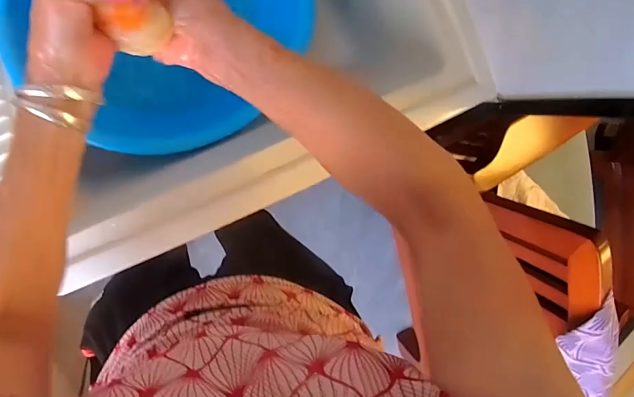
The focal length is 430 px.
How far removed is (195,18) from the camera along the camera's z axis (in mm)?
288

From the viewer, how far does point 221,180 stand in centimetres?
40.8

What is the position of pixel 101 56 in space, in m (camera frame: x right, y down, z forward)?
(-0.141, -0.098, 0.251)

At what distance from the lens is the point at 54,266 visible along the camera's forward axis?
0.249 metres

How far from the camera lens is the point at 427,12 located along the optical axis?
46.4 cm

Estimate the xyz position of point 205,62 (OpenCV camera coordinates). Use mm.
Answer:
(-80, -103, 303)

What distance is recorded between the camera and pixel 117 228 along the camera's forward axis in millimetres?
378

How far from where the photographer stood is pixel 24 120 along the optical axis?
8.82 inches

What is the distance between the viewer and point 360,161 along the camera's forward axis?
0.954 ft

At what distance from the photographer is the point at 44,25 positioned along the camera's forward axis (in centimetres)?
20.8

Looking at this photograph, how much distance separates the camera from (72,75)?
229 mm

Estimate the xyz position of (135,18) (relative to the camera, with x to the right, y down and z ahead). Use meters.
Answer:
(-0.116, -0.123, 0.251)
